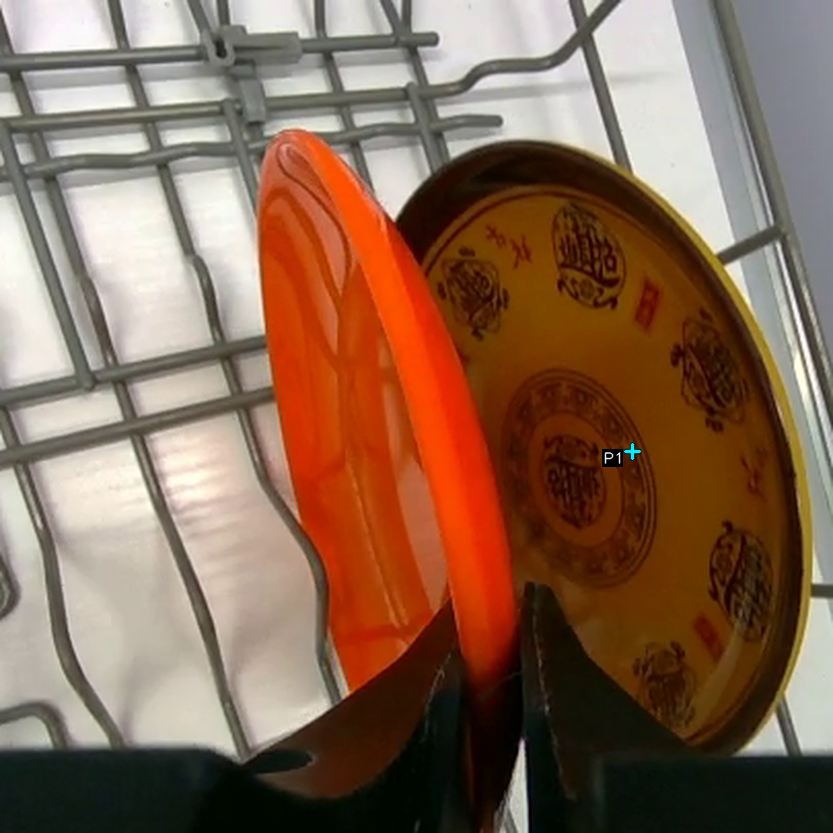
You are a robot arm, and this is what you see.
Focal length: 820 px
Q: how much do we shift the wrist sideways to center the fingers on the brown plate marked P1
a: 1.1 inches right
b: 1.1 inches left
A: a
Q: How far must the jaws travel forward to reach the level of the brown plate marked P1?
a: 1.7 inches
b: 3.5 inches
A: a
